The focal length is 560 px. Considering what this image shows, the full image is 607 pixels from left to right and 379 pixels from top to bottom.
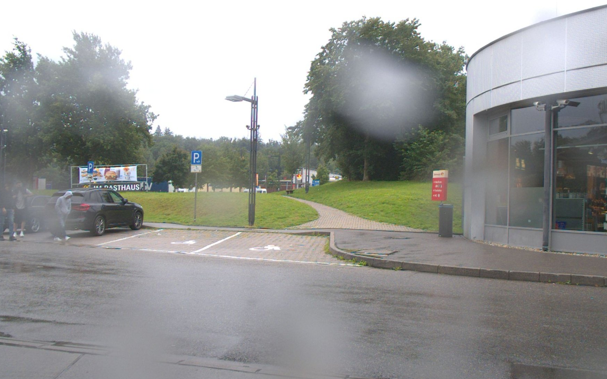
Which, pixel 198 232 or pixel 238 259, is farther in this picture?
pixel 198 232

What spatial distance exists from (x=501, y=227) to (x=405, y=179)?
2818 cm

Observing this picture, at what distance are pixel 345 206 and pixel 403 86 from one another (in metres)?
13.6

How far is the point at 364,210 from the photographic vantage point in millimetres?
27323

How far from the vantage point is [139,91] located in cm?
6255

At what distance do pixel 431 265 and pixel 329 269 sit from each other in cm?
199

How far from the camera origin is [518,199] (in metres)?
15.5

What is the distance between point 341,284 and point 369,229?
34.9 feet

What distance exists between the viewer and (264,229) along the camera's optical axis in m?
21.2

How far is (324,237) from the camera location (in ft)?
60.8

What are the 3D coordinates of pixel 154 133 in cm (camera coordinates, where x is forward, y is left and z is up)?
(5538, 1476, 527)

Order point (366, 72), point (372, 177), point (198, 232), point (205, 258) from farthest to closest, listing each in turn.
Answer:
1. point (372, 177)
2. point (366, 72)
3. point (198, 232)
4. point (205, 258)

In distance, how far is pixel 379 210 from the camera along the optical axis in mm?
27066

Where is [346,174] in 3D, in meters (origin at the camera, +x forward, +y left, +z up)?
(60.61, -4.62, 1.57)

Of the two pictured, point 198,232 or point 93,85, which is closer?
point 198,232

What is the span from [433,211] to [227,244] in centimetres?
1446

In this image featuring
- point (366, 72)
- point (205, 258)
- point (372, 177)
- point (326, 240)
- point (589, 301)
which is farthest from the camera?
point (372, 177)

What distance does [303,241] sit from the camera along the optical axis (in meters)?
17.3

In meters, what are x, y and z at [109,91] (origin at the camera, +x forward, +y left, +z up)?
(49.28, 17.17, 8.27)

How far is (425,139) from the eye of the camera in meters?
40.4

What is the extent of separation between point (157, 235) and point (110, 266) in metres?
8.71

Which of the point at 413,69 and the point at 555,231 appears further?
the point at 413,69

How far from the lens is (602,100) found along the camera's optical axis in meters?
14.1
